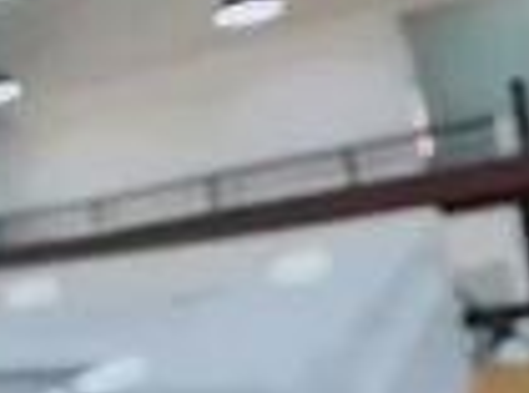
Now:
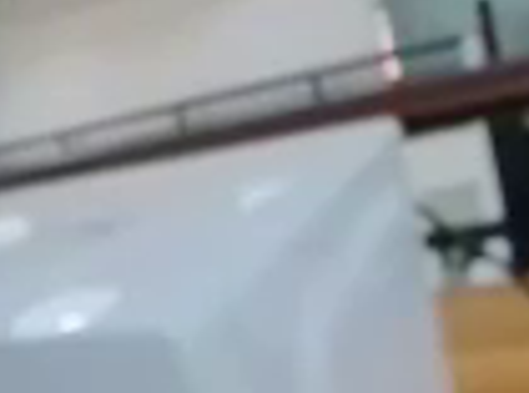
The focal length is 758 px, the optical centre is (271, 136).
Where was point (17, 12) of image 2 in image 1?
[57, 79]
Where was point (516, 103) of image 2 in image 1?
out of view
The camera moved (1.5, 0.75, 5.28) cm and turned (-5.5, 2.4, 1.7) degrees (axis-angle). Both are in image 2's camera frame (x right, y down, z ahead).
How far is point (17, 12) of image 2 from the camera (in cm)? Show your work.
Same point in image 1: (57, 79)
Lens distortion: too large to triangulate
Estimated depth ≈ 576.7 cm
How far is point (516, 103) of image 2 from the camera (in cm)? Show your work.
Same point in image 1: out of view, so can't triangulate
Estimated depth ≈ 98.9 cm
